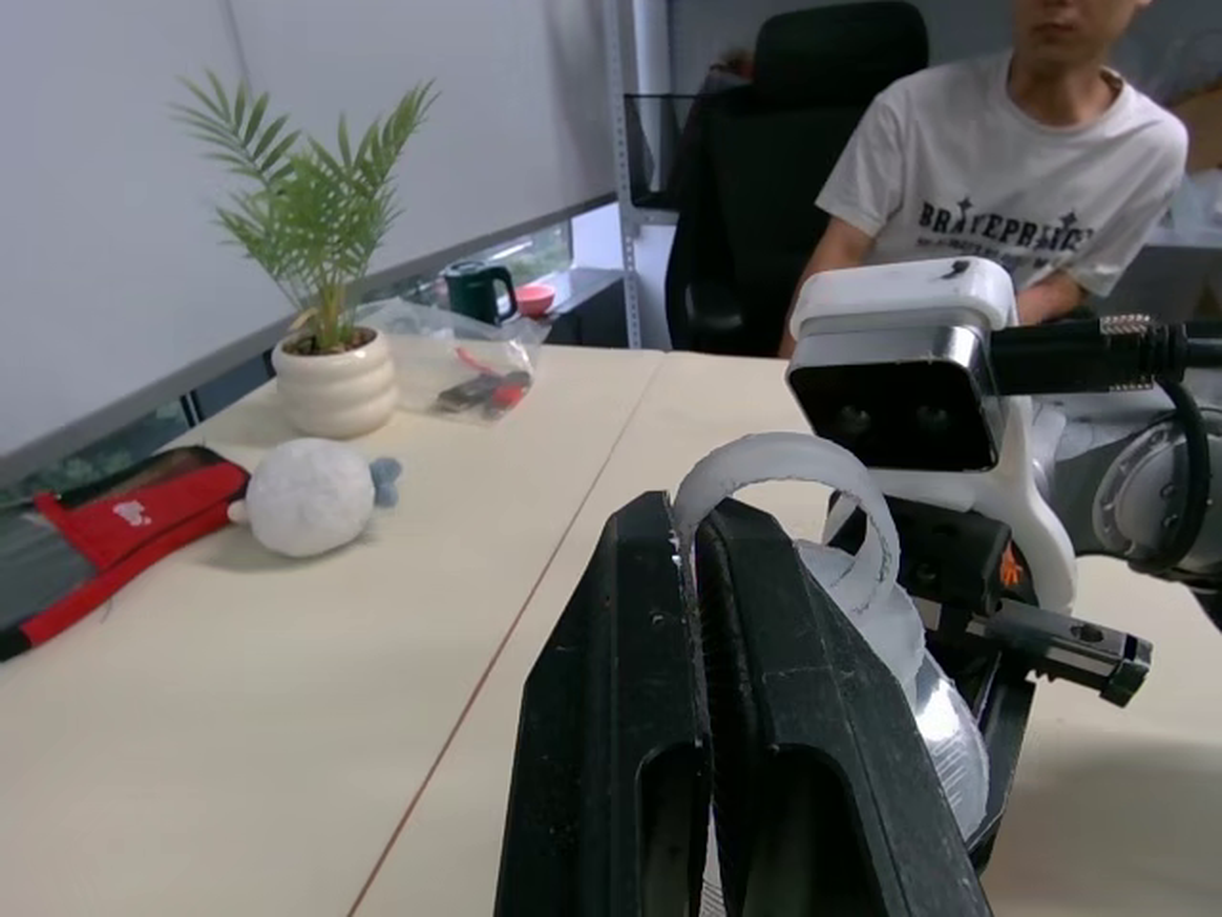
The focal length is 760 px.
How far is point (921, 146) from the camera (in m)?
1.065
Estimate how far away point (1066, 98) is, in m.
0.973
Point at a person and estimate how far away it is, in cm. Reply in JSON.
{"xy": [1012, 174], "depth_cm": 105.0}
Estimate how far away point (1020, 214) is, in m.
1.077
